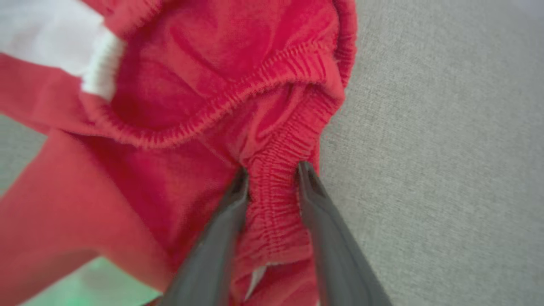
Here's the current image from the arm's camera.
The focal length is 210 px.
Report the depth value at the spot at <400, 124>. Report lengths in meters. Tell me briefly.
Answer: About 0.121 m.
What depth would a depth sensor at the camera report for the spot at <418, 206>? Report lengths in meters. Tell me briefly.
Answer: Looks like 0.116 m.
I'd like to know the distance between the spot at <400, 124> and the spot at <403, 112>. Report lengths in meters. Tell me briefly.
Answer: Best guess: 0.008 m.
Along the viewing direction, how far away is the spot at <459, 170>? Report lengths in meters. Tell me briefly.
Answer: About 0.124 m.
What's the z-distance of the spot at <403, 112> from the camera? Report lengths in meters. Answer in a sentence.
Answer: It's 0.122 m away.
